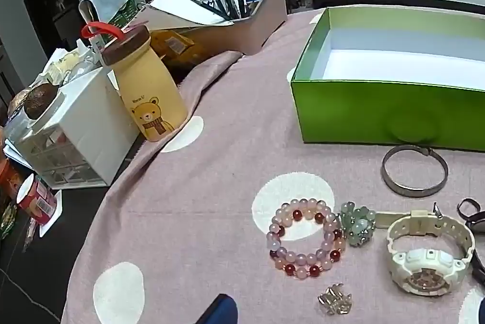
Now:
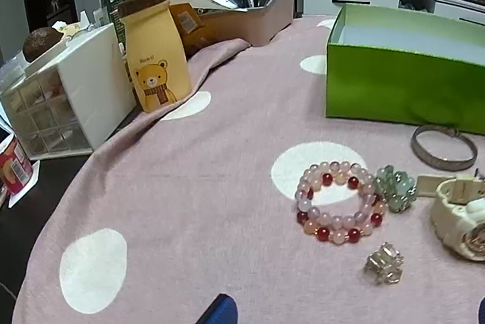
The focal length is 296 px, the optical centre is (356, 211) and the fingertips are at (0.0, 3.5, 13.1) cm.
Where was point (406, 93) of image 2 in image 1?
[380, 117]
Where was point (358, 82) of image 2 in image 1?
[330, 112]
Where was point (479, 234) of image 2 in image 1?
[420, 277]
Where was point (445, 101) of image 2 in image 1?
[421, 121]
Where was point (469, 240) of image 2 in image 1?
[412, 280]
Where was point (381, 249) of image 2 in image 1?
[329, 290]
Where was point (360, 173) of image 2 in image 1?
[325, 210]
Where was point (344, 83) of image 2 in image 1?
[316, 114]
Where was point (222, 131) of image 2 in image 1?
[213, 164]
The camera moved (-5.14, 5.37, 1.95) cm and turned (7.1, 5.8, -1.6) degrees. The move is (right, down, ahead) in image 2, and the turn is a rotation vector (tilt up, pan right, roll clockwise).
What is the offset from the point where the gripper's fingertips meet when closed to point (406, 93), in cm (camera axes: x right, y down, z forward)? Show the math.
In image 1: (380, 117)
Lens distortion: too large to triangulate
Estimated depth ≈ 24.3 cm
Right of the camera ≈ 4.4 cm
Down from the camera ≈ -10.4 cm
From the fingertips = (right, down, depth) - fingertips = (4.4, -10.4, 24.3) - (0.0, 3.5, 13.1) = (4.4, -13.9, 11.2) cm
If I closed now, would that point be between the fingertips? no
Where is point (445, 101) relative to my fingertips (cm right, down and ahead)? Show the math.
In image 1: (421, 121)
Lens distortion: too large to triangulate
Estimated depth ≈ 24.6 cm
Right of the camera ≈ 8.1 cm
Down from the camera ≈ -10.0 cm
From the fingertips = (right, down, depth) - fingertips = (8.1, -10.0, 24.6) - (0.0, 3.5, 13.1) = (8.1, -13.5, 11.5) cm
If I closed now, would that point be between the fingertips? no
